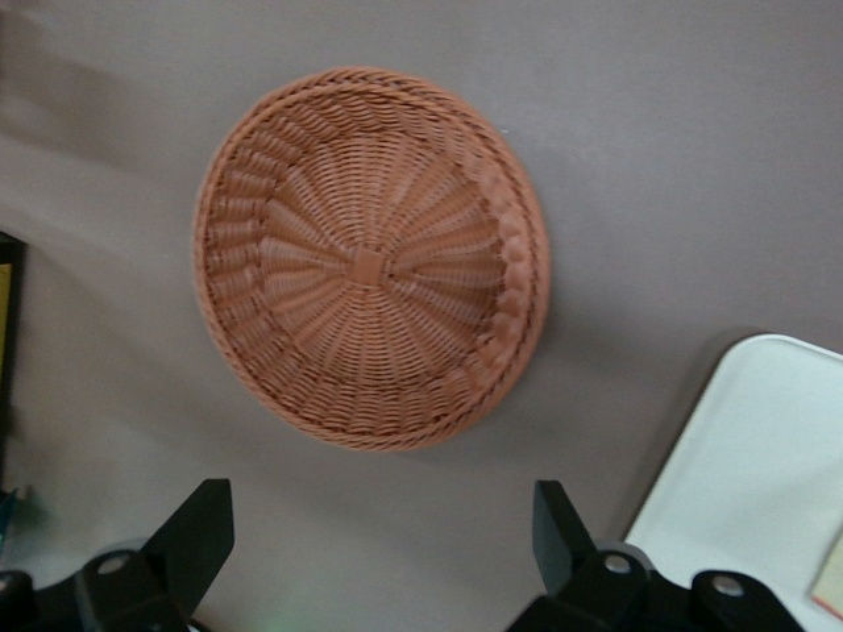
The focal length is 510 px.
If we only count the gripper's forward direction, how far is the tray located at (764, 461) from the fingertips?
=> Approx. 215 millimetres.
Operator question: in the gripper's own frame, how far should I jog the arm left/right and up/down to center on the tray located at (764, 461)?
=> Right: 276 millimetres, down: 92 millimetres.
